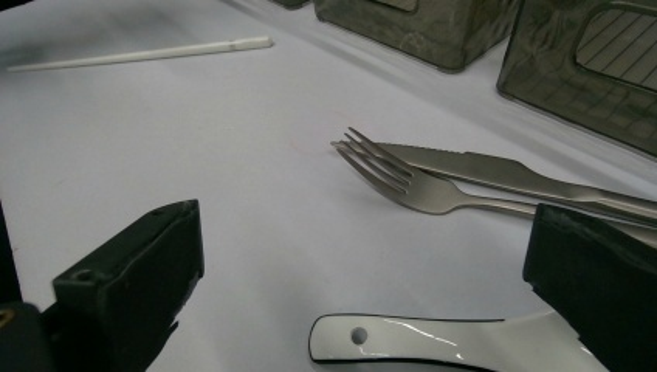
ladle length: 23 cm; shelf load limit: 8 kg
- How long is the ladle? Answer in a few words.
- 23 cm
- At what distance from the camera does the spot at pixel (350, 332) appear in centimeters? Roughly is fine. Write numbers in words.
- Thirteen centimetres.
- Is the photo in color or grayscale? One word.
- Color
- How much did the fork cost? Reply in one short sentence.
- I can't tell the fork's price from a photo.
- Can you tell how far the spot at pixel (152, 117) is from the camera in centimeters? Roughly is fine. Write numbers in words.
- Twenty-four centimetres.
- Given 4.9 centimetres, is the white spoon near (434, 343) nearer the camera than that? Return a boolean.
- False
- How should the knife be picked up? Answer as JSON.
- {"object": "knife", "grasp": "handle", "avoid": "serrated blade"}
